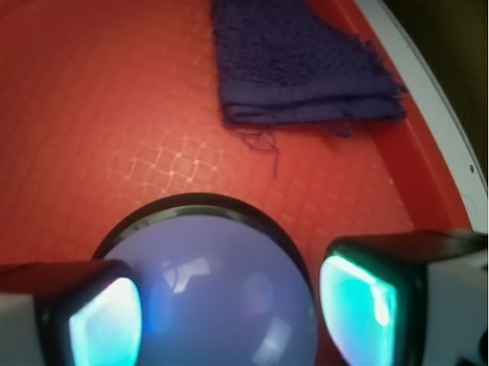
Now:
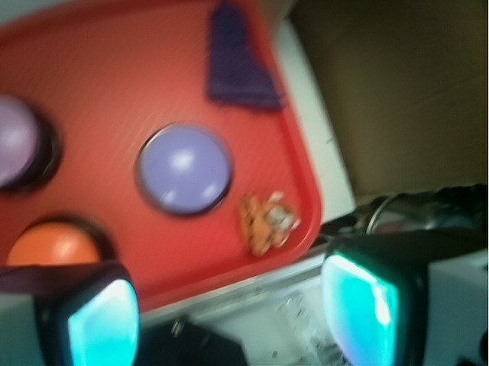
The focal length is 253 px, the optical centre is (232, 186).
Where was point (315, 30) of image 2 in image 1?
out of view
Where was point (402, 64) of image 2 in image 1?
out of view
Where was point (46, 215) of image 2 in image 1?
out of view
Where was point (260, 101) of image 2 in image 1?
[350, 109]
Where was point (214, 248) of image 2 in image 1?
out of view
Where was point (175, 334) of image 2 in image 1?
out of view
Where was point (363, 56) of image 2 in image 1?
out of view
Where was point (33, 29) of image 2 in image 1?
out of view
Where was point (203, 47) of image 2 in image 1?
[196, 13]
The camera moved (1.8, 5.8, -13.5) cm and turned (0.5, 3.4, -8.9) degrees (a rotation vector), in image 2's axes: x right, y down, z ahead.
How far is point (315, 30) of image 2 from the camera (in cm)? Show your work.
Same point in image 1: out of view, so can't triangulate
Estimated depth ≈ 26.2 cm
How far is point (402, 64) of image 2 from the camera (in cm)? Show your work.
Same point in image 1: out of view, so can't triangulate
Estimated depth ≈ 19.1 cm
